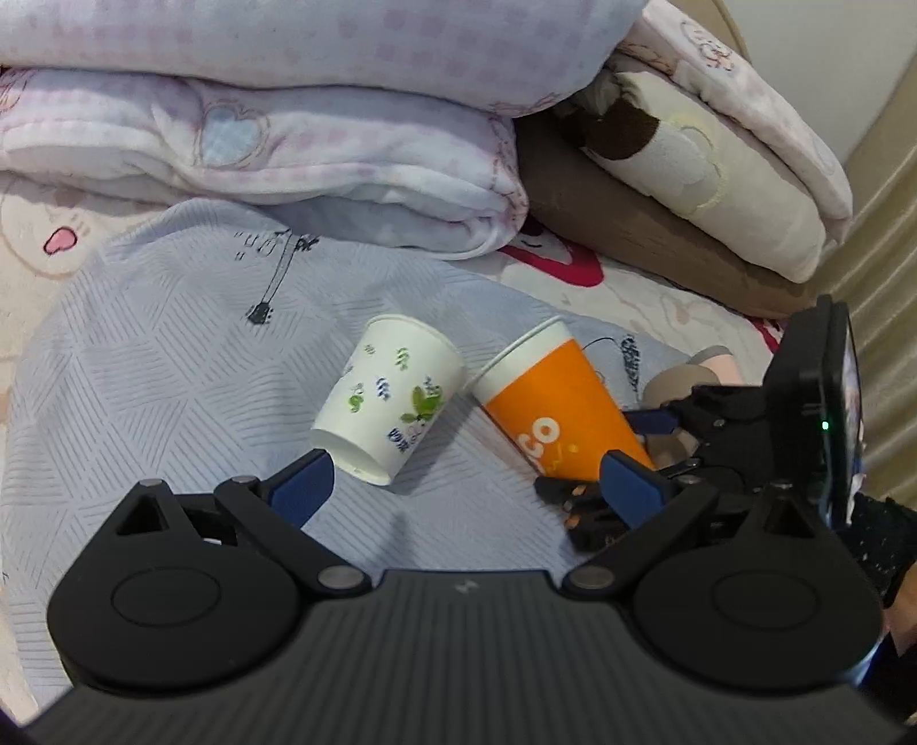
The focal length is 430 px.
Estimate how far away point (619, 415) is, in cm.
26.0
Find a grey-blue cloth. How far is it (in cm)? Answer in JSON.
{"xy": [172, 402], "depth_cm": 21.2}
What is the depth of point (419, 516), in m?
0.238
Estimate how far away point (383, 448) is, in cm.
20.6
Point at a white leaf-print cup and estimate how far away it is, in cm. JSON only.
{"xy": [390, 407], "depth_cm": 21.3}
